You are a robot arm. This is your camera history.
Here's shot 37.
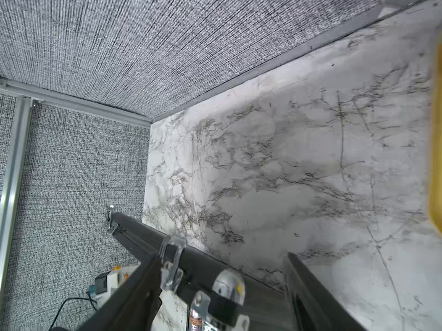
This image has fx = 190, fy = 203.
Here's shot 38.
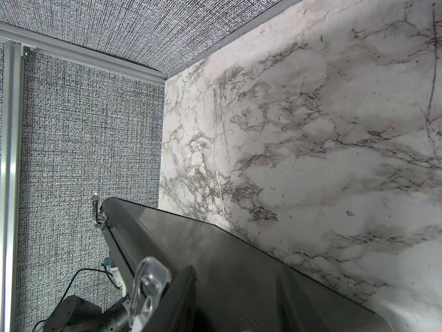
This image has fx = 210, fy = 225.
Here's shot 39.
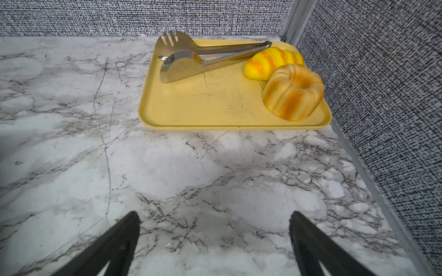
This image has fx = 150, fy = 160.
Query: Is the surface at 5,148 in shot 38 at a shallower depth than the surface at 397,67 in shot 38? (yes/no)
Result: no
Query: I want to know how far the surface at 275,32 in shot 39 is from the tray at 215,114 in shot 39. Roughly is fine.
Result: around 31 cm
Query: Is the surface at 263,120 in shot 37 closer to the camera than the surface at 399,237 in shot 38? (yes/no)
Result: no
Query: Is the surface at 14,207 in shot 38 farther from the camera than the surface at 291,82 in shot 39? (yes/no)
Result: yes
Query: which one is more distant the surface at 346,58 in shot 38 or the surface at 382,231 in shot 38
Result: the surface at 346,58 in shot 38
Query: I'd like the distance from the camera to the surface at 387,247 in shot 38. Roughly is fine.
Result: around 21 cm
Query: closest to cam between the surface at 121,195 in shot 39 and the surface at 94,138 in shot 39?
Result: the surface at 121,195 in shot 39
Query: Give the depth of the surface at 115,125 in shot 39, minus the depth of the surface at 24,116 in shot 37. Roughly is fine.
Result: -38 cm
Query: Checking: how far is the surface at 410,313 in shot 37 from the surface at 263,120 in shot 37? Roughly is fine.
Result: around 31 cm
